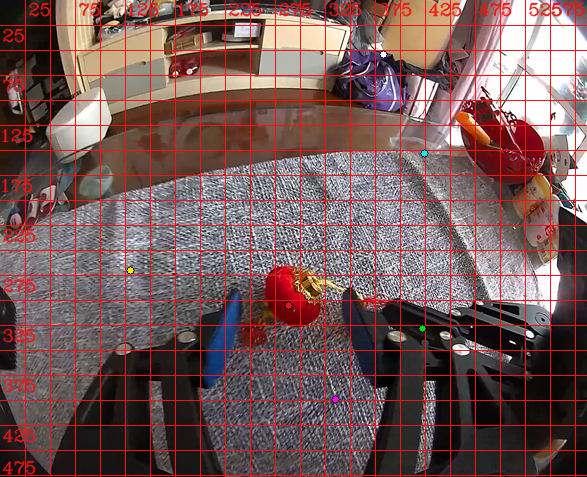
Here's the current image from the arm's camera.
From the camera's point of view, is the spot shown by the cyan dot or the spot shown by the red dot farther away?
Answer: The spot shown by the cyan dot.
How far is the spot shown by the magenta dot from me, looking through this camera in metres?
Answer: 0.111 m.
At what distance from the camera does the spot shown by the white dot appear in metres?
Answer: 1.047 m.
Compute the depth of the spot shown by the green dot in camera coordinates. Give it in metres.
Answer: 0.114 m.
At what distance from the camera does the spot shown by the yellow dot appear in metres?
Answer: 0.126 m.
